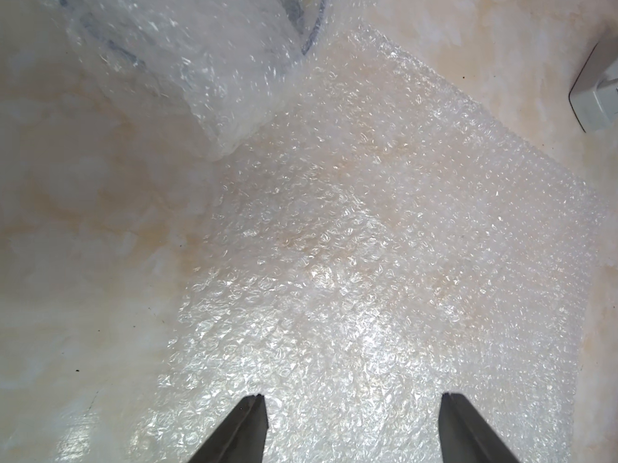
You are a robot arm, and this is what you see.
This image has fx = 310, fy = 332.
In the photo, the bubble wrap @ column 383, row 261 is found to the right of the gripper.
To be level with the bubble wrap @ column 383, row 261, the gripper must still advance one hundred thirty-eight millimetres.
